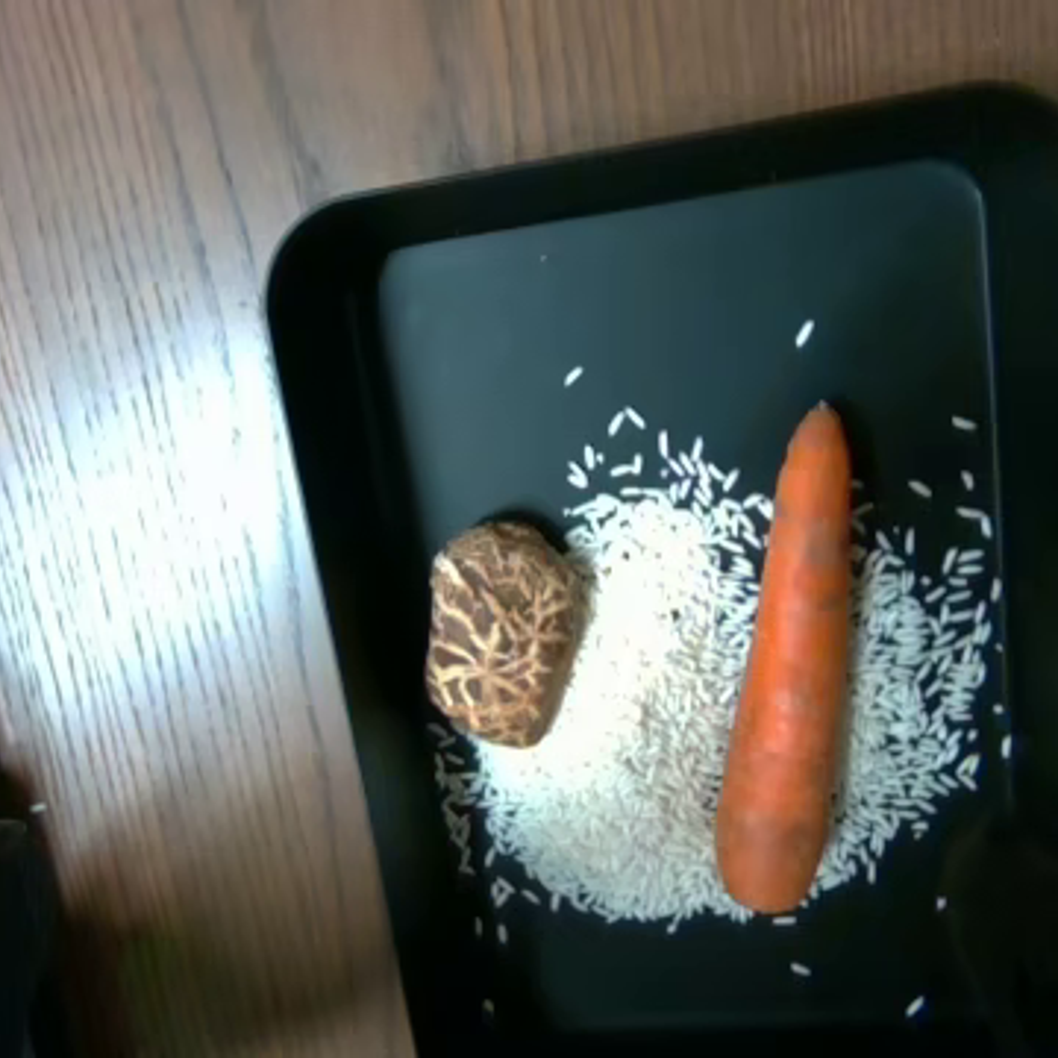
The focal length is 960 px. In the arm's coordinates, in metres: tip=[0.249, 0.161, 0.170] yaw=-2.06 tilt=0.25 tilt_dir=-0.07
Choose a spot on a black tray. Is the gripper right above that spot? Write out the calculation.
Black tray: pixel (889, 221)
Spot straight below the gripper: (565, 512)
Gap right in the image ~ 0.080 m
Gap up in the image ~ 0.078 m
Image right, in the arm's axes = (cos(yaw), sin(yaw)) = (cos(-2.06), sin(-2.06)) = (-0.470, -0.883)
Image up, in the arm's axes = (-sin(yaw), cos(yaw)) = (0.883, -0.470)
Move = gap right * image right + gap up * image up = 0.080 * (-0.470, -0.883) + 0.078 * (0.883, -0.470) = (0.031, -0.107) m
Goal = tip + move = (0.249, 0.161) + (0.031, -0.107) = (0.280, 0.054) m
Distance to move = sqrt(0.031**2 + (-0.107)**2) = 0.111 m
Lined up (within 0.02 m)? 0.111 >= 0.02, so no
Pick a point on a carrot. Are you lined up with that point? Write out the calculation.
Carrot: pixel (783, 745)
Spot straight below the gripper: (565, 512)
Gap right in the image ~ 0.060 m
Gap up in the image ~ -0.056 m
Image right, in the arm's axes = (cos(yaw), sin(yaw)) = (cos(-2.06), sin(-2.06)) = (-0.470, -0.883)
Image up, in the arm's axes = (-sin(yaw), cos(yaw)) = (0.883, -0.470)
Move = gap right * image right + gap up * image up = 0.060 * (-0.470, -0.883) + (-0.056) * (0.883, -0.470) = (-0.078, -0.027) m
Goal = tip + move = (0.249, 0.161) + (-0.078, -0.027) = (0.171, 0.134) m
Distance to move = sqrt((-0.078)**2 + (-0.027)**2) = 0.083 m
Lined up (within 0.02 m)? 0.083 >= 0.02, so no
